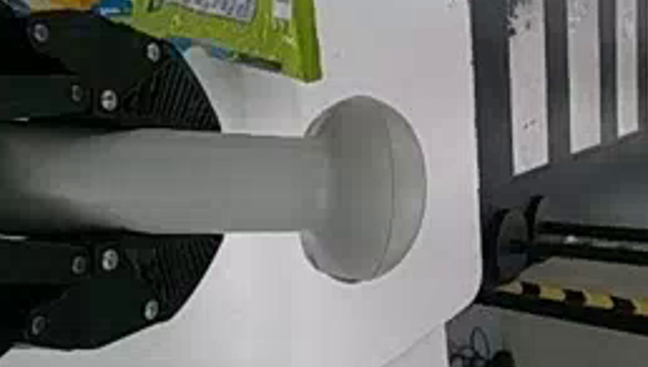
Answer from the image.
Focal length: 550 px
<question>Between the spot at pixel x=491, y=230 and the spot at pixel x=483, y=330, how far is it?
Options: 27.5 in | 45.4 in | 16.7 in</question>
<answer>16.7 in</answer>
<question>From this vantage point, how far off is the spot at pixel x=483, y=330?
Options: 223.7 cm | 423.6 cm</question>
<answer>223.7 cm</answer>
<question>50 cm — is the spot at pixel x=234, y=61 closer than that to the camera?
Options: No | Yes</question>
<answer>Yes</answer>
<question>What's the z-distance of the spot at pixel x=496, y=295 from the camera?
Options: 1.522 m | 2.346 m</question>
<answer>1.522 m</answer>
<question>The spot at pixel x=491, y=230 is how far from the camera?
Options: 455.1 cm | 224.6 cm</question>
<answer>224.6 cm</answer>
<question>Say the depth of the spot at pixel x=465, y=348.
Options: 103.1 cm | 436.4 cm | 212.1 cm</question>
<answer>212.1 cm</answer>
